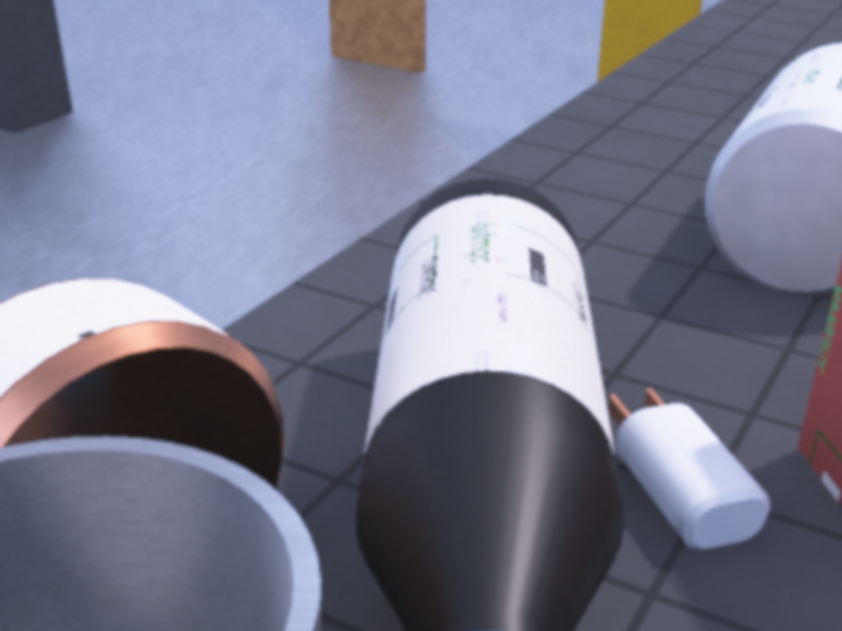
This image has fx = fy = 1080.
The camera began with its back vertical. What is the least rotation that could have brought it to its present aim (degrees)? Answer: 29
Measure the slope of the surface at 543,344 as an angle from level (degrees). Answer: 23
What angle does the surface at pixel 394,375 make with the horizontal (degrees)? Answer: 53
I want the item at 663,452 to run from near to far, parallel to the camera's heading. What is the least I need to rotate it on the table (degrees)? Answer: 16
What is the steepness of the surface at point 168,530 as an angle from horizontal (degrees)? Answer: 86
